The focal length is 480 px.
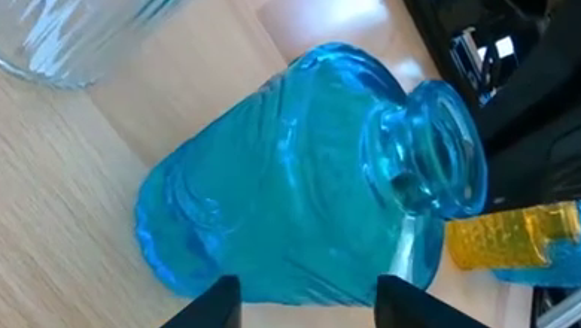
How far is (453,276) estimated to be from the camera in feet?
1.484

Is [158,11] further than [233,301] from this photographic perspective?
Yes

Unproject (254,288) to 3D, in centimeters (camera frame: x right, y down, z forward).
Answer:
(-1.0, 3.5, 13.4)

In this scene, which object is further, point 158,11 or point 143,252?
point 143,252

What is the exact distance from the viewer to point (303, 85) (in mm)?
122

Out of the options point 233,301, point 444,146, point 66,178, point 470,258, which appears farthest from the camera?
point 470,258

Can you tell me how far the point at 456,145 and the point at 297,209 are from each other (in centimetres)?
3.9

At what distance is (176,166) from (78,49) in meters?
0.043

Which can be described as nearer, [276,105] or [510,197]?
[276,105]

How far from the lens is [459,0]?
0.541 metres

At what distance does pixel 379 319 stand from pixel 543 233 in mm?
379

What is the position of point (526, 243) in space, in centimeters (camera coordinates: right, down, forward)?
(20.3, 7.0, 42.3)

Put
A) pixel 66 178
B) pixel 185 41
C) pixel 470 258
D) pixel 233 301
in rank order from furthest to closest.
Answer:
1. pixel 470 258
2. pixel 185 41
3. pixel 66 178
4. pixel 233 301

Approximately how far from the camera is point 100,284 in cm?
14.3

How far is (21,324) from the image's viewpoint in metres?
0.122

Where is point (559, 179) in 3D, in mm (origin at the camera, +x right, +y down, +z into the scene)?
(89, 6, 165)

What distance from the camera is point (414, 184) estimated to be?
11.3cm

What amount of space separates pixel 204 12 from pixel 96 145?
0.090m

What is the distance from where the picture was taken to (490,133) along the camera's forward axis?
0.173m

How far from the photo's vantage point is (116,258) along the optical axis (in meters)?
0.150

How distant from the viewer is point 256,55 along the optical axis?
23.8 centimetres

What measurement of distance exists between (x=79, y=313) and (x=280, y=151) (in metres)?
0.078

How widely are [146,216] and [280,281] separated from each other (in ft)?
0.178
